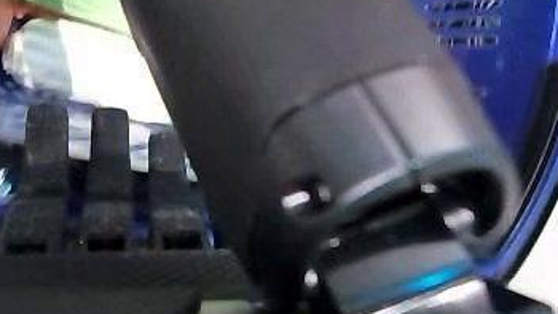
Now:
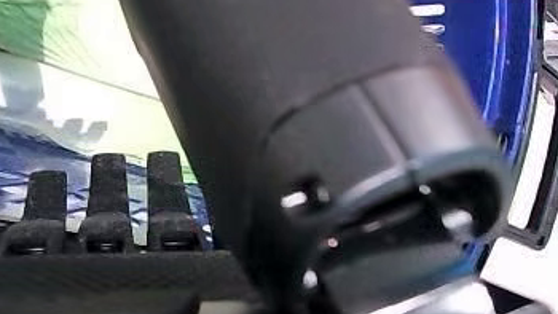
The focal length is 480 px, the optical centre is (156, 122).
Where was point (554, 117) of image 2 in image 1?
out of view
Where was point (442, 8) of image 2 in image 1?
out of view
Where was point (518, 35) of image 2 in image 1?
out of view
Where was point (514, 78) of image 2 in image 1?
out of view
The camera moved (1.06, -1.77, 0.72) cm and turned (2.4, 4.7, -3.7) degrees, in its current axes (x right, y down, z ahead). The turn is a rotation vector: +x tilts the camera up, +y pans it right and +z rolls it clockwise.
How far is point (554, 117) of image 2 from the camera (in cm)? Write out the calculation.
Match in image 1: out of view, so can't triangulate
Depth ≈ 41.7 cm
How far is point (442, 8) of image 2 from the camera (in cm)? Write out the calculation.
Match in image 1: out of view, so can't triangulate
Depth ≈ 39.6 cm
